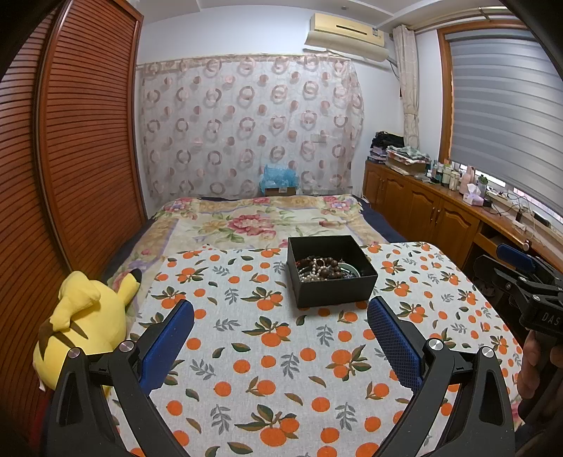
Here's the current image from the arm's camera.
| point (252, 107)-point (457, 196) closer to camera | point (457, 196) |
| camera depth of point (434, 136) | 1.53 m |
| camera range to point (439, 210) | 1.25 m |
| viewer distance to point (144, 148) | 1.75 m |
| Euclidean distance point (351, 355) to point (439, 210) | 1.50 m |
